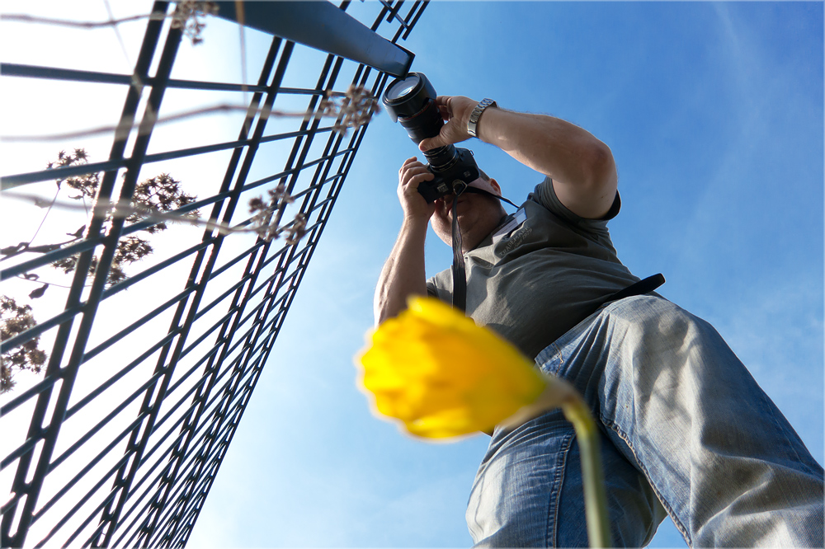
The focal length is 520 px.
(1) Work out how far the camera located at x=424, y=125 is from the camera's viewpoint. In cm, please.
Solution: 95.8 centimetres
